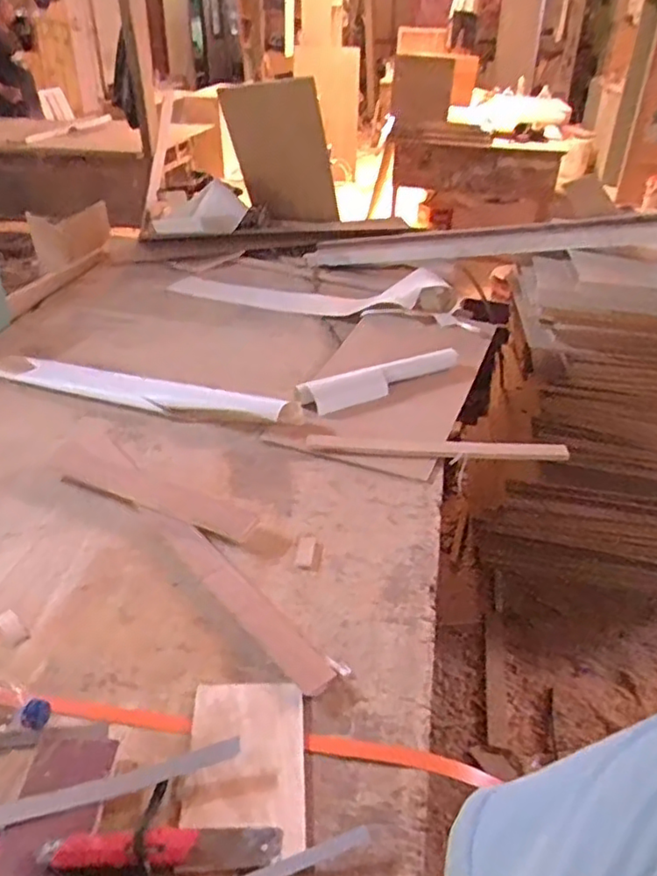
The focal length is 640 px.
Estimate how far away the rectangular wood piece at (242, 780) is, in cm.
72.1
